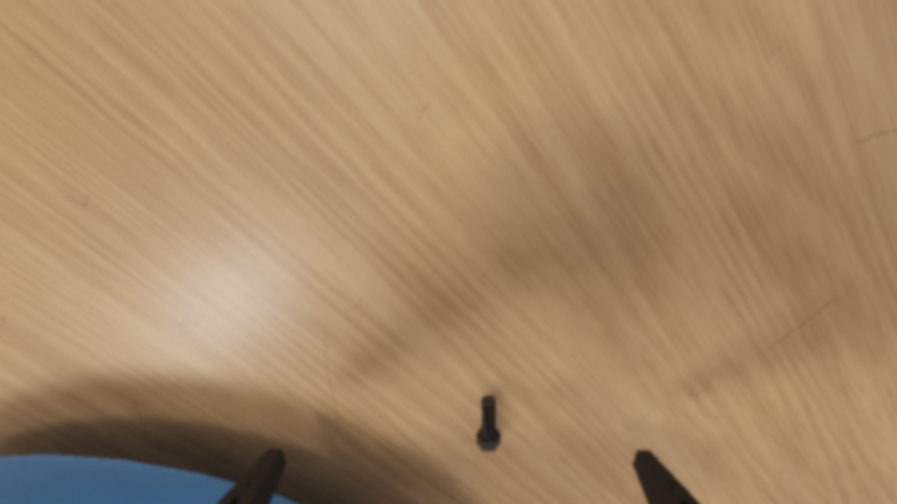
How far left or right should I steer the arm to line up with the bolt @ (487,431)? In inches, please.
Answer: 0.4 in to the right
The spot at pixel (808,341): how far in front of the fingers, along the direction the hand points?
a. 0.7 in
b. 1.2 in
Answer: a. 0.7 in
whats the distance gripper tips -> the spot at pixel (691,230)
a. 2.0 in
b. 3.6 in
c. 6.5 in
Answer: b. 3.6 in
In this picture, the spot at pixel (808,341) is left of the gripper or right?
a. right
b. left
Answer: a. right
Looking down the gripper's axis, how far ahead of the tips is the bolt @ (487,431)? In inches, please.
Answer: 0.6 in
